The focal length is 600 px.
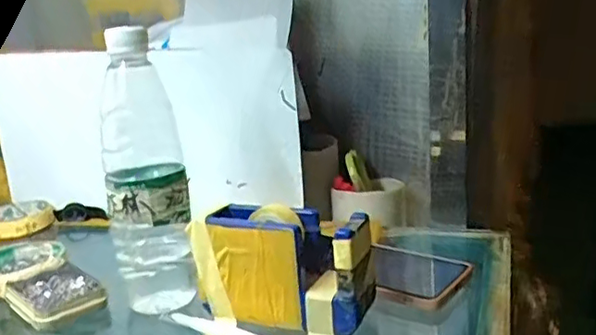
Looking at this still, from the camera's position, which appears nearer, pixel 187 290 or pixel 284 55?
pixel 187 290

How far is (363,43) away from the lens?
714 millimetres

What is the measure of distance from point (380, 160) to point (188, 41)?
10.81 inches

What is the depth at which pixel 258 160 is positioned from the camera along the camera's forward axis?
2.211 feet

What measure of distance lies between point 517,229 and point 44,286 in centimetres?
65.4

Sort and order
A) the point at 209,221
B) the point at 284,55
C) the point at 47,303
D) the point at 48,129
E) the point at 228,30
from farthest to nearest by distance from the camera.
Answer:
the point at 48,129, the point at 228,30, the point at 284,55, the point at 47,303, the point at 209,221

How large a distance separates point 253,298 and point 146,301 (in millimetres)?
105

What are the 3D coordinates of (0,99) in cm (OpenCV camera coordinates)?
(-38.7, -8.8, 78.6)

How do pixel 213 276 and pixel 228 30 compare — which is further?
pixel 228 30

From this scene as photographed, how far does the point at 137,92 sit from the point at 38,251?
244 mm

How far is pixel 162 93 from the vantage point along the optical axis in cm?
49.5

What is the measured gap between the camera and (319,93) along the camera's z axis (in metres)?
0.76

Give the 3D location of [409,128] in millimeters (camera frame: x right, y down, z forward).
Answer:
(128, -45, 691)

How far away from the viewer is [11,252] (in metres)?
0.63

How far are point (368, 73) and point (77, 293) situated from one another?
41.1cm

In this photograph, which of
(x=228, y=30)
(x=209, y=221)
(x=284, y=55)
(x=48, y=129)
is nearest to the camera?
(x=209, y=221)

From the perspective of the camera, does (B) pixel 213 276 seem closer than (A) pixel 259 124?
Yes

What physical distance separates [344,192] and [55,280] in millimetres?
309

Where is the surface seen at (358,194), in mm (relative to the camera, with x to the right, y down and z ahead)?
(66, 30, 663)

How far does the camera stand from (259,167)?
67.4 centimetres

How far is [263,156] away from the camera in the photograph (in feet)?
2.19

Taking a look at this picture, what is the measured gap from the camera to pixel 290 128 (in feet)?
2.11

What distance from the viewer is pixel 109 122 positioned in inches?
18.69
